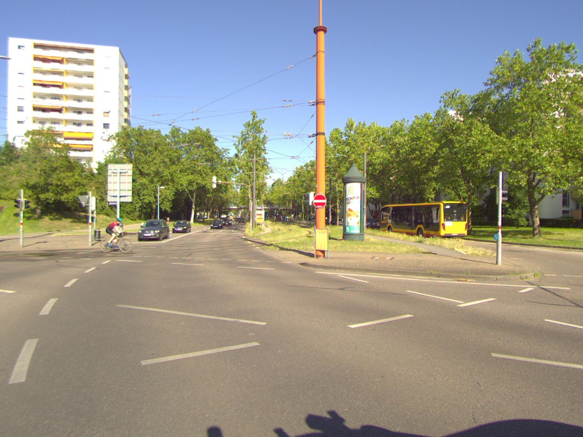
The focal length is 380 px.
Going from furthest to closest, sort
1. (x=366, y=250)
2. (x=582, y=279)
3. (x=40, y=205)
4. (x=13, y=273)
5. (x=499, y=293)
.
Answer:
(x=40, y=205)
(x=366, y=250)
(x=582, y=279)
(x=13, y=273)
(x=499, y=293)

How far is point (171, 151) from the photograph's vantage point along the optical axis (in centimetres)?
7491

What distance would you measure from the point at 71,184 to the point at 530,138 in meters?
48.7

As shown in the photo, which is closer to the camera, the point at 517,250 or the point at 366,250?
the point at 366,250

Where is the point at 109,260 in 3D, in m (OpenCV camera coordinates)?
(-6.74, 1.51, 13.75)

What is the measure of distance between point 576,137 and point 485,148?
645 cm

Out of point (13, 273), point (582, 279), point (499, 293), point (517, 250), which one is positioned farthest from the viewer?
point (517, 250)

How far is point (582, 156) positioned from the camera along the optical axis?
101 feet

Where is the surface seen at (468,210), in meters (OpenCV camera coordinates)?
(30.28, -1.37, 65.60)

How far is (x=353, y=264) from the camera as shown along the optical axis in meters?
13.0

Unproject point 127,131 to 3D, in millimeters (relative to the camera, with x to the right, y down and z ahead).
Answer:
(-32680, -16684, 74072)

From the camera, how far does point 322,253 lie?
1728 cm

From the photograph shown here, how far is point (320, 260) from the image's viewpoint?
49.0ft

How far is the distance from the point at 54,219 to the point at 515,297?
5263cm

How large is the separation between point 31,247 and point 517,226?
49.5 m

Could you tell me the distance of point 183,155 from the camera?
75.2 meters

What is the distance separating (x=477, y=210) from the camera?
6428 centimetres

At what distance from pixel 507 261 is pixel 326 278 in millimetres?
8919

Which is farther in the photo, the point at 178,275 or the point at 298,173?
the point at 298,173

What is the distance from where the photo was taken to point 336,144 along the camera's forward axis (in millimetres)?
53758

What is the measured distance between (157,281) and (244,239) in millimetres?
19256

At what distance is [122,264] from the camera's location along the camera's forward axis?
12850mm
